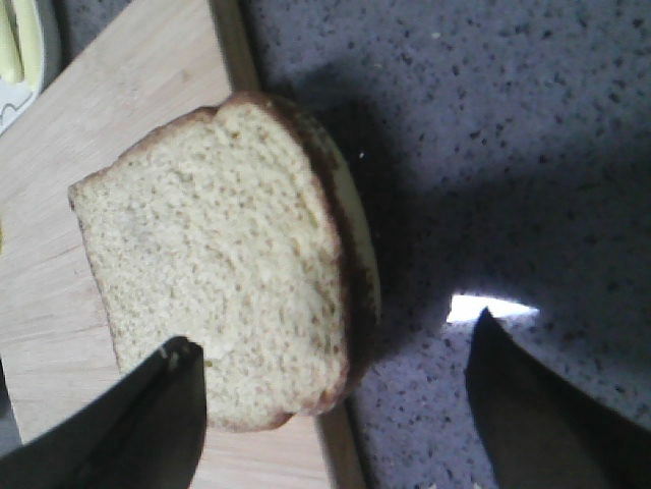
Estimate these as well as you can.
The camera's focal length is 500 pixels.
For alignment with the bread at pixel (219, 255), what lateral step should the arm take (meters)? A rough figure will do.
Probably 0.04 meters left.
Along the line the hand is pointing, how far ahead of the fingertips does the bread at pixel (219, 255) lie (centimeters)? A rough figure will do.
The bread at pixel (219, 255): 6 centimeters.
